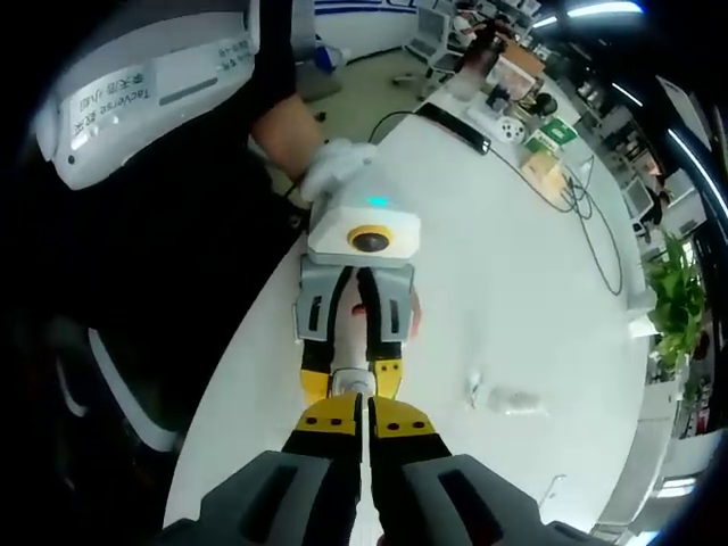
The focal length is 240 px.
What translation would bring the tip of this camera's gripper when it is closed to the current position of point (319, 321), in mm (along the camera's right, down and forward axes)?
(-51, -26, 41)

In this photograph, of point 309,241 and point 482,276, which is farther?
point 482,276

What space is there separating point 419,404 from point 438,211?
0.834 feet

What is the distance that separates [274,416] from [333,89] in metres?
1.291

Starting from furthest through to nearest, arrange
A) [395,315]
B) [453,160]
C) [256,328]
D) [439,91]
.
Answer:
[439,91] > [453,160] > [256,328] > [395,315]

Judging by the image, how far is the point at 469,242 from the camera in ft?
1.053

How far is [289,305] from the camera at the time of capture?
0.786ft

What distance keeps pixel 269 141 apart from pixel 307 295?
9.31 inches

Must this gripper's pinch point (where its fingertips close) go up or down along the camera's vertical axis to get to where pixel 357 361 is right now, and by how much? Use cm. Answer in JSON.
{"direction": "down", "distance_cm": 2.8}

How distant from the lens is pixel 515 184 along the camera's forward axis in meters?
0.404

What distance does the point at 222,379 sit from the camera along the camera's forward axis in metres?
0.197

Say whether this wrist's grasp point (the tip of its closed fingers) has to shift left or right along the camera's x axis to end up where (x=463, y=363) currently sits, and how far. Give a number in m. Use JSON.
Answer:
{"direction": "right", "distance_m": 0.095}

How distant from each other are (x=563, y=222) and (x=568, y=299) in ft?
0.649

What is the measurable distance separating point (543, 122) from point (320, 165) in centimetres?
63.0

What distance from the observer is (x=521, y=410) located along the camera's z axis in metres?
0.172

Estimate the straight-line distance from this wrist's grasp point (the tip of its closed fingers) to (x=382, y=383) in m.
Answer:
0.042

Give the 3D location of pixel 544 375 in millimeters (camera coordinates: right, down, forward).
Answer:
(263, 148, 286)

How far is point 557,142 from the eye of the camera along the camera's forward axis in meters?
0.415

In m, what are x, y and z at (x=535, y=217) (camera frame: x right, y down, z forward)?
(0.314, -0.123, 0.386)

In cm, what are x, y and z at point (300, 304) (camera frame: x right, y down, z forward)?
(-5.4, 1.7, 17.1)

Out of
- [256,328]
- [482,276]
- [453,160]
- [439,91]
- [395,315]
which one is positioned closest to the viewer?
[395,315]

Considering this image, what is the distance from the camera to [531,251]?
1.156ft

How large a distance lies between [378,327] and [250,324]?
13.8 cm

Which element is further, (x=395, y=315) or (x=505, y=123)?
(x=505, y=123)

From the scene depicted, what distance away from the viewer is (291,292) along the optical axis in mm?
244

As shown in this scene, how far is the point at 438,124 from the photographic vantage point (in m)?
0.400

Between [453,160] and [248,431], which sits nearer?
[248,431]
